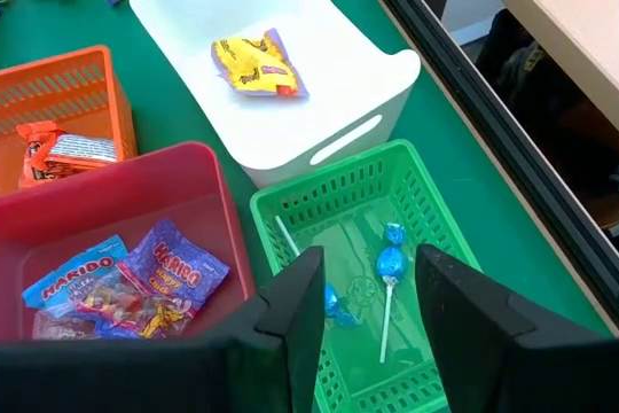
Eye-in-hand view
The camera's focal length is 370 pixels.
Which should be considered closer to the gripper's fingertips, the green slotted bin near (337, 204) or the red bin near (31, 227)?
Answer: green slotted bin
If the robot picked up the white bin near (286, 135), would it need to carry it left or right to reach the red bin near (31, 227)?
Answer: left
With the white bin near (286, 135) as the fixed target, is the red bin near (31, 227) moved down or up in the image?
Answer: up
